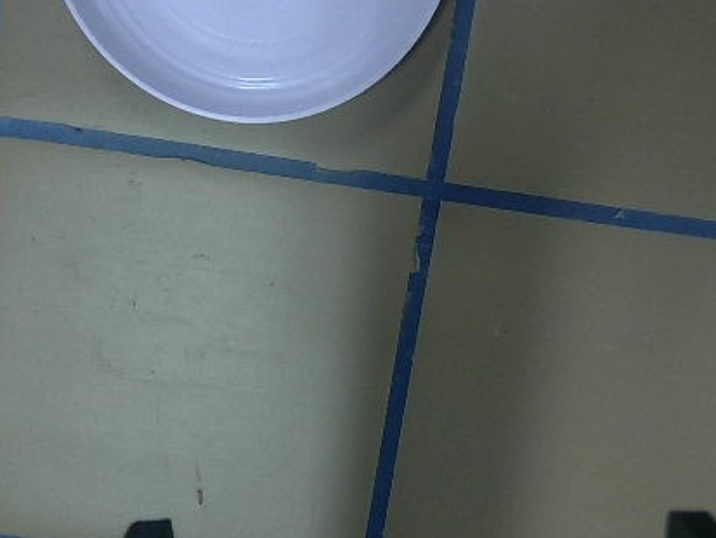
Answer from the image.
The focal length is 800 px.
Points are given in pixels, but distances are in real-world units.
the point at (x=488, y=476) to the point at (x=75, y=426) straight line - 0.239 m.
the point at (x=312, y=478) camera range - 0.471 m.
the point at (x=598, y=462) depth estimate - 0.472 m.
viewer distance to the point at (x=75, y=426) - 0.462 m.
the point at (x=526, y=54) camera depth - 0.423 m.
